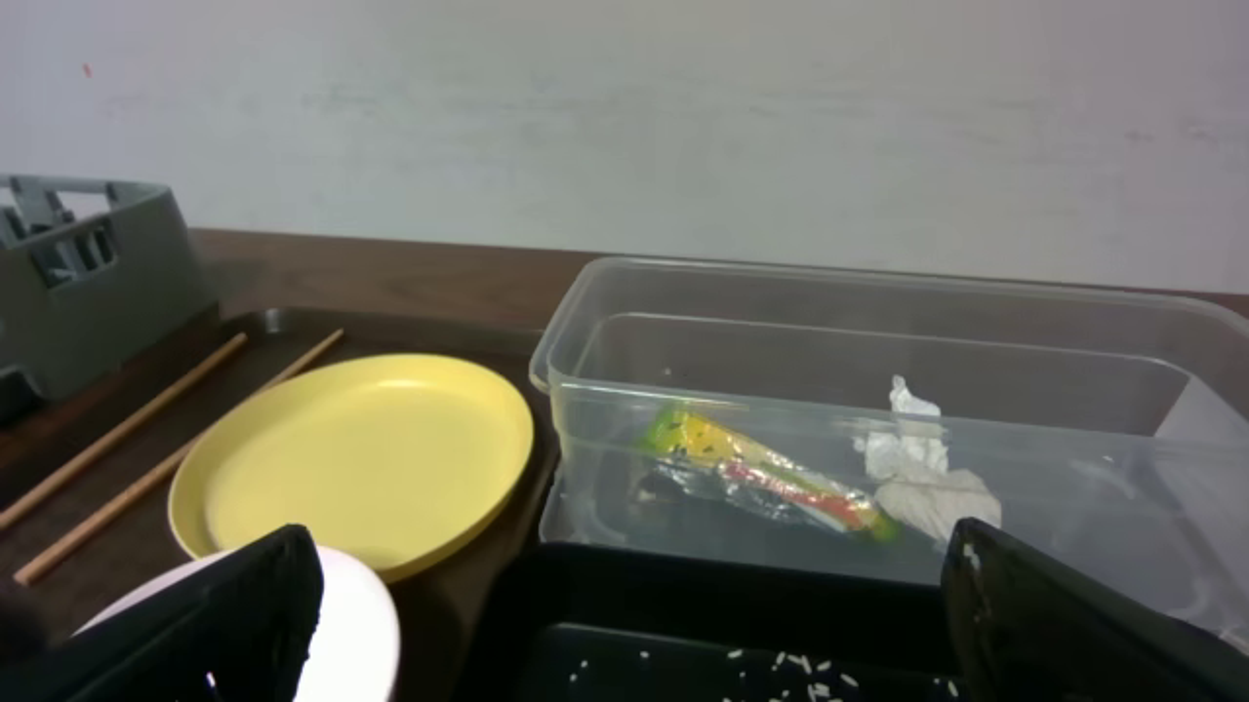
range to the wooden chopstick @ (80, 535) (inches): 12.3
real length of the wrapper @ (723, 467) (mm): 111
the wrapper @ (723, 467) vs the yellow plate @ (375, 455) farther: yellow plate
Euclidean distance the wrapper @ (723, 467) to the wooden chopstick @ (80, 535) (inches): 12.5
